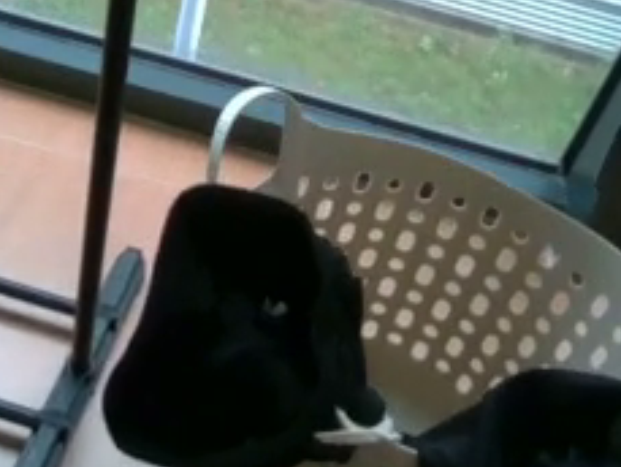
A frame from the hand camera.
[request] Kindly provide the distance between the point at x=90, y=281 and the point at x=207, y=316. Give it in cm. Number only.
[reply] 26.6
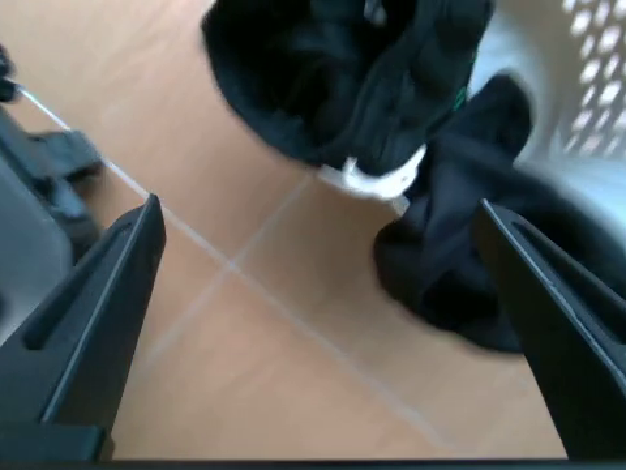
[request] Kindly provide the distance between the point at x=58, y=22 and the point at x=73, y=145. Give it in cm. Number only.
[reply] 19.0
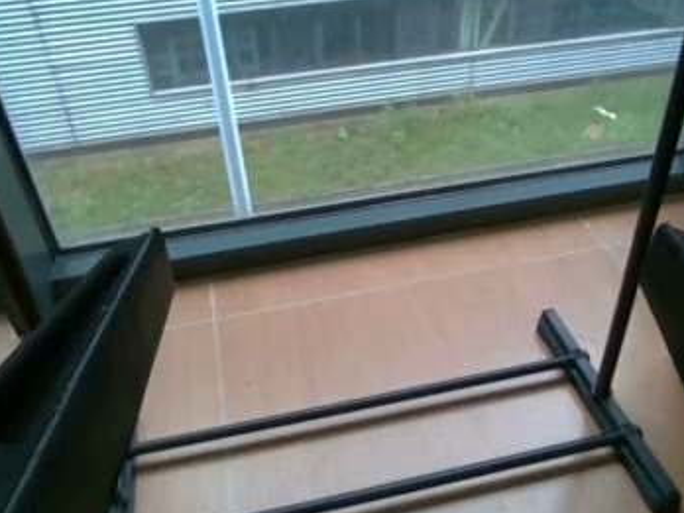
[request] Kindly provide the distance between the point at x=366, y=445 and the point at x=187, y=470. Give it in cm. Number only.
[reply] 26.4
